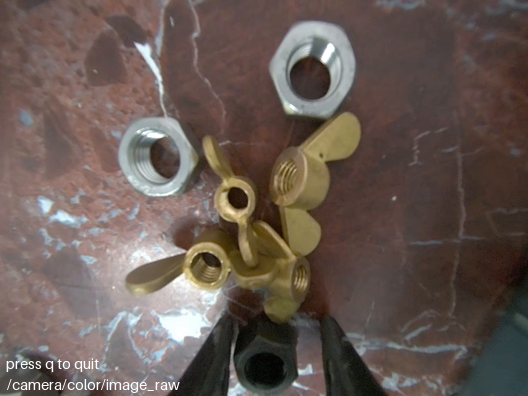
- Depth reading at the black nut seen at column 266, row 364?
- 90 millimetres
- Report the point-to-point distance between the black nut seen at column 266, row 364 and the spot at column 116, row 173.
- 91 millimetres
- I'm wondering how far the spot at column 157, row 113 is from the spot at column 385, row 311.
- 116 millimetres
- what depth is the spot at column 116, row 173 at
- 88 millimetres
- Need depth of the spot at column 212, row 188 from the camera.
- 87 millimetres
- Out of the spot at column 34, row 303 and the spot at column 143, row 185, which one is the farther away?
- The spot at column 34, row 303
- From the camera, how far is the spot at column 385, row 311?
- 92 millimetres
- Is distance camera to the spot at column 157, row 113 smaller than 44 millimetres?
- No
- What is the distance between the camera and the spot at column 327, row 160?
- 74 millimetres
